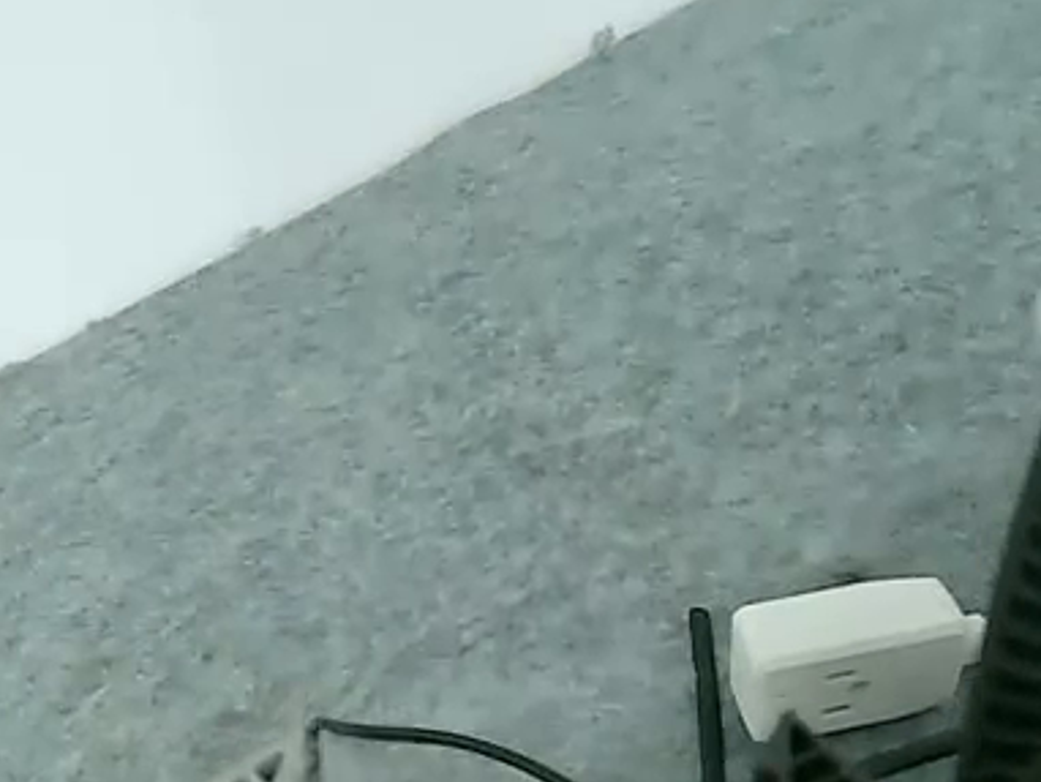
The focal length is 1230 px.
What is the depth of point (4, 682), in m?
0.32
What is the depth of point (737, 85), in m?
0.39
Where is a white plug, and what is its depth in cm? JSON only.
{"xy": [873, 652], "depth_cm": 24.5}
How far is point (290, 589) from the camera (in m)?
0.31
